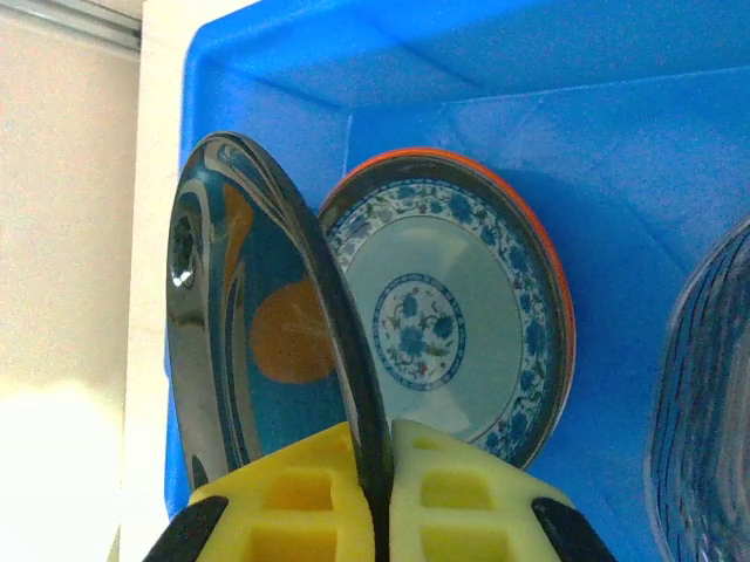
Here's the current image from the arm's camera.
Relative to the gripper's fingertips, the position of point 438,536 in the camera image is lower.
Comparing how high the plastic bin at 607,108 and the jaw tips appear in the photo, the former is higher.
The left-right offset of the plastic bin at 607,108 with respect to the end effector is 3.3 in to the right.
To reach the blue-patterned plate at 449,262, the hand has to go right.
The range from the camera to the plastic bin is 6.7 in.
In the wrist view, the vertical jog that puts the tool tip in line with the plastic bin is 2.1 in up.
